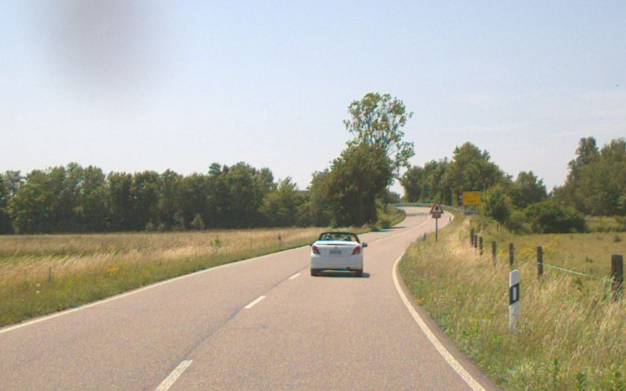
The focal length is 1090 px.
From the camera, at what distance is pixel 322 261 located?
112ft

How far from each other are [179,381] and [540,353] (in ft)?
13.2

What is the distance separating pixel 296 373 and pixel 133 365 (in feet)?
6.23

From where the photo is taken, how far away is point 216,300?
2301 centimetres

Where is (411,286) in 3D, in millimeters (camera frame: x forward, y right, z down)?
(28009, 2531, 2242)

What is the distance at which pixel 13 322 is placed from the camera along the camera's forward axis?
17478 millimetres

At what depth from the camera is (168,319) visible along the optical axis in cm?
1831

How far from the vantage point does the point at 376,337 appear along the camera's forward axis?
15726 millimetres

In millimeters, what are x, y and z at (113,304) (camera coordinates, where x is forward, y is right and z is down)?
(21830, -4035, 2111)

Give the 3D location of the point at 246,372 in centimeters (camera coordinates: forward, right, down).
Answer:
(1174, -73, 184)

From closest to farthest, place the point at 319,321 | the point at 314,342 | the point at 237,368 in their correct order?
the point at 237,368 < the point at 314,342 < the point at 319,321

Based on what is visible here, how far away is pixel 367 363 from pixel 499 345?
1.56 m

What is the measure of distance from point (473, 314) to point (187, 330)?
14.1 feet

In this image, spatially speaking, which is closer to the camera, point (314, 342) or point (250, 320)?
point (314, 342)

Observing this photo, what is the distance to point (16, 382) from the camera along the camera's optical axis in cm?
1082

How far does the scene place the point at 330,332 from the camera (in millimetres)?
16421

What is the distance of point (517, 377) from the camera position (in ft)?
35.8

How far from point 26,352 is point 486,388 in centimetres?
594

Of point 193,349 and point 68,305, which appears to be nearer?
point 193,349

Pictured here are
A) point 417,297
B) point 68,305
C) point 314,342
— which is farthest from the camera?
point 417,297

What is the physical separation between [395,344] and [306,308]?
642 centimetres

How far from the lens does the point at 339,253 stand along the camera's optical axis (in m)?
34.0

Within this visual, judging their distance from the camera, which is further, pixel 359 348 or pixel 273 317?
pixel 273 317
